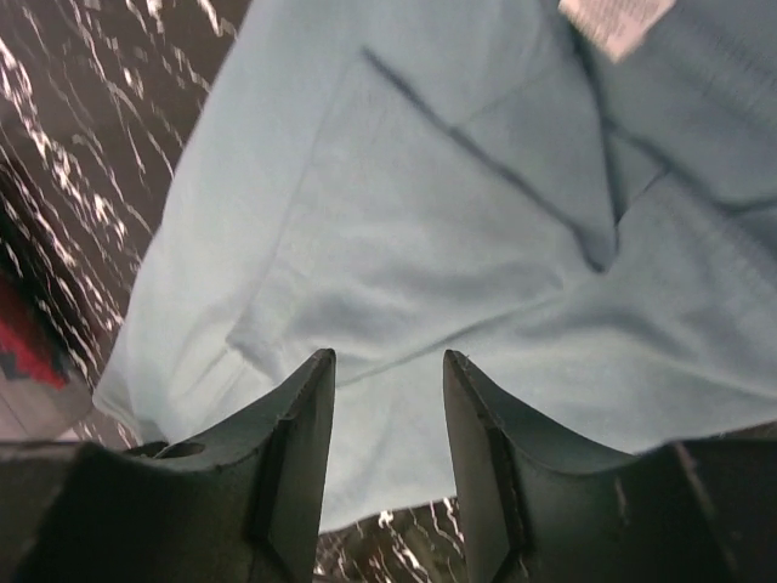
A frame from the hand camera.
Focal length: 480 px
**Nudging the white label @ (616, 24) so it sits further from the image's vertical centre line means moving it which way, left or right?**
right

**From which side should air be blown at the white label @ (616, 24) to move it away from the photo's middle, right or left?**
left

